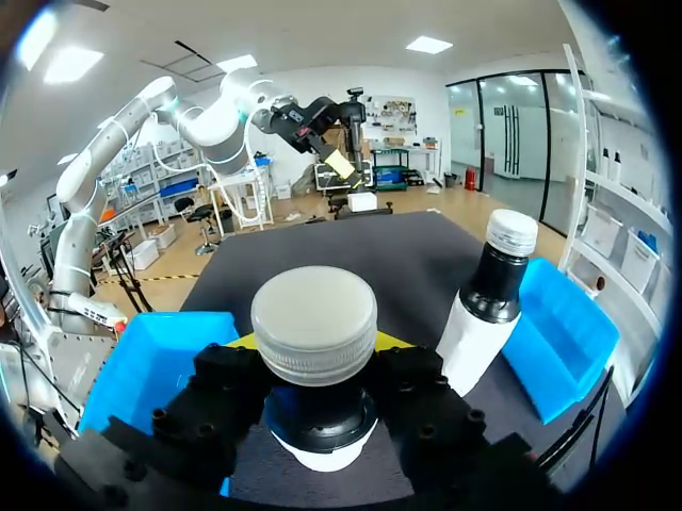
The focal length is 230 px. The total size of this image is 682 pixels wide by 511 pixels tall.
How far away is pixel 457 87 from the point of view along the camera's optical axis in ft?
10.617

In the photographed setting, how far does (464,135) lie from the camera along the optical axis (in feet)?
11.952

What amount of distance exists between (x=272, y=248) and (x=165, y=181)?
457.5 cm

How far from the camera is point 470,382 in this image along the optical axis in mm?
162

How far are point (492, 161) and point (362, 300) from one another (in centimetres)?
454.5

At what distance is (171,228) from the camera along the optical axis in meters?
2.626

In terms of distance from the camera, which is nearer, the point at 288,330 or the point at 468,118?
the point at 288,330

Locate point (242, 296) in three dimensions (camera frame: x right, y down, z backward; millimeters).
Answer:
(-155, 85, -380)

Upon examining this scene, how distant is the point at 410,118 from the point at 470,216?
2.596 m

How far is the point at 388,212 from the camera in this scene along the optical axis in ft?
8.164

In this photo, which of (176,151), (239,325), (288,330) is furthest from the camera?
(176,151)

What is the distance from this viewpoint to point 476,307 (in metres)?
0.137

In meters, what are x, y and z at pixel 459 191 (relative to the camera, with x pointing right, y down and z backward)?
(2.423, -1.080, -3.574)

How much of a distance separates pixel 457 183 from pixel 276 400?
16.236 ft

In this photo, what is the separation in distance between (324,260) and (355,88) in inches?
95.22

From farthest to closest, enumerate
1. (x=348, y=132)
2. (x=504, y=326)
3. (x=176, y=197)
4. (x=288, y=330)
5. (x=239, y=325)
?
(x=176, y=197) > (x=348, y=132) > (x=239, y=325) > (x=504, y=326) > (x=288, y=330)

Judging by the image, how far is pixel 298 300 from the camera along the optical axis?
3.04 inches

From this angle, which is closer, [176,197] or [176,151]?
[176,151]

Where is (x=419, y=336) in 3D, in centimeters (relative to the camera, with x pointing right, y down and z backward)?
(12.4, 12.0, -27.6)

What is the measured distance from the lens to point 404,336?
28.0 cm

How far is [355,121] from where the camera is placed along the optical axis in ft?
7.016

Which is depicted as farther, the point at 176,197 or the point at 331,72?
the point at 176,197

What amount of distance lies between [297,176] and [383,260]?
3932 millimetres
